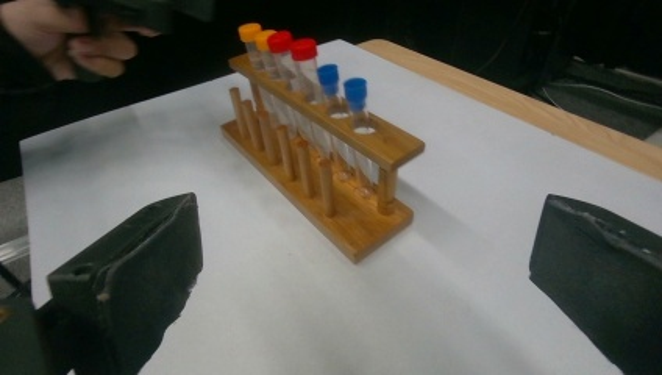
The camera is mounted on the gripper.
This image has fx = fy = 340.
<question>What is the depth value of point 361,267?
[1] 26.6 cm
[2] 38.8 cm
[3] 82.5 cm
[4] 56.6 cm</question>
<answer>1</answer>
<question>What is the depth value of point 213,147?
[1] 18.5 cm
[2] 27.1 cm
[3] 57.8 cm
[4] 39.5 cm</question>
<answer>4</answer>
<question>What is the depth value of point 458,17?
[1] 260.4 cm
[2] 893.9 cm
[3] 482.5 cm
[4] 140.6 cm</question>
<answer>4</answer>
